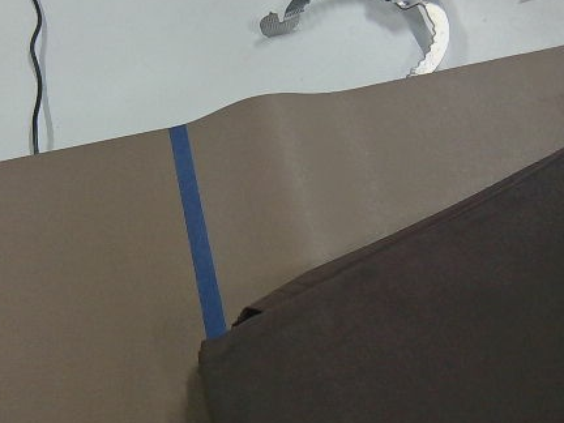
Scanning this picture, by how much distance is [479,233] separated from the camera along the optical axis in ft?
1.015

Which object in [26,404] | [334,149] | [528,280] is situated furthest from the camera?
[334,149]

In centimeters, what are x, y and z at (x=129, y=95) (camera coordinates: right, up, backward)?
(-12.3, 9.4, -48.7)

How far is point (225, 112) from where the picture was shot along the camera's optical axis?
345 millimetres

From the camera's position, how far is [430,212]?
12.49 inches

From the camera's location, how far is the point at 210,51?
0.509 meters

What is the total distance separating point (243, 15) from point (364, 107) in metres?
0.227

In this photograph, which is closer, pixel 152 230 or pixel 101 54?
pixel 152 230

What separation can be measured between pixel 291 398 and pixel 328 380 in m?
0.018

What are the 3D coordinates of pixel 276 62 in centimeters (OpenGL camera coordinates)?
(-0.5, 12.4, -50.2)

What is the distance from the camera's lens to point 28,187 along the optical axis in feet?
1.068

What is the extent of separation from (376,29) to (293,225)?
271mm

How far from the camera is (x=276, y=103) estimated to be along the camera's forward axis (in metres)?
0.347

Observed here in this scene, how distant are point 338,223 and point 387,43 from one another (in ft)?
0.823

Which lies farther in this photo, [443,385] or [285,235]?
[285,235]

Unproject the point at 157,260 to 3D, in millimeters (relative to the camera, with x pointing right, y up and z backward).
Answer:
(-63, -25, -304)

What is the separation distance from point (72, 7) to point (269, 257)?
35.9 cm

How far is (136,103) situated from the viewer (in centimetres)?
48.3

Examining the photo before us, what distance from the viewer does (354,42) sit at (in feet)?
1.675

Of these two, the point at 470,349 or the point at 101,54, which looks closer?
the point at 470,349

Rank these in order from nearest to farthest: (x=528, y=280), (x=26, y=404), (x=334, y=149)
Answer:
(x=26, y=404) < (x=528, y=280) < (x=334, y=149)

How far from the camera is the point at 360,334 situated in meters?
0.283

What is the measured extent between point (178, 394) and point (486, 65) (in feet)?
0.827
